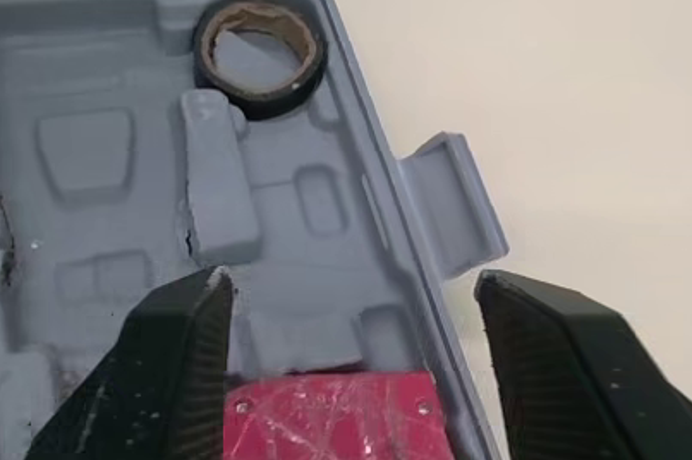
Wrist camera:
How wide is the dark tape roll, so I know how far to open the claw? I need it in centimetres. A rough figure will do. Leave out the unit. 4
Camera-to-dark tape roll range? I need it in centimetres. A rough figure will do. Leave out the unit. 22
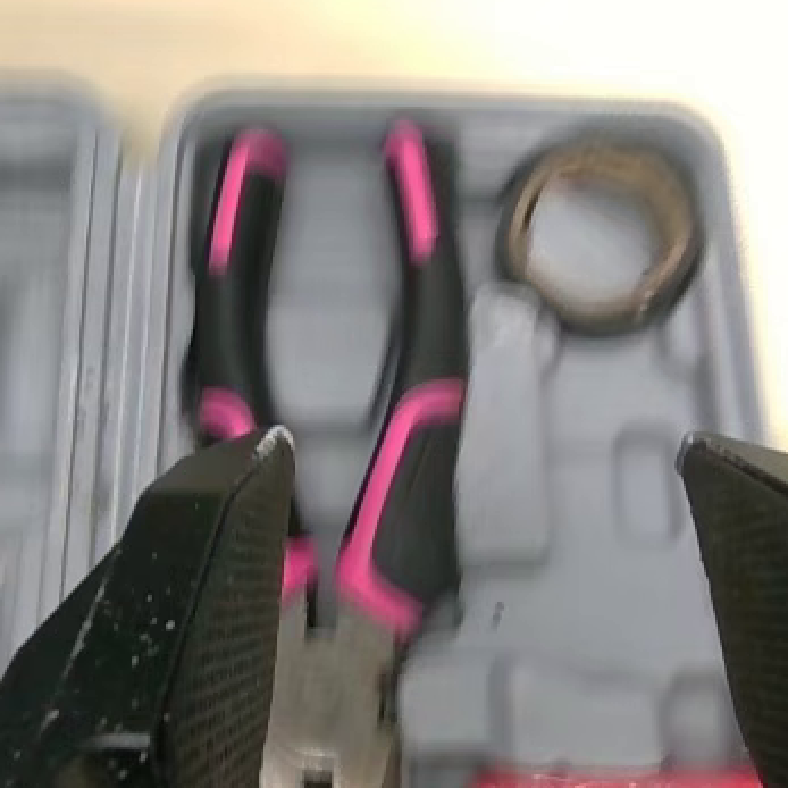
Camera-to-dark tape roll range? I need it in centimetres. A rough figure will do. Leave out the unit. 19
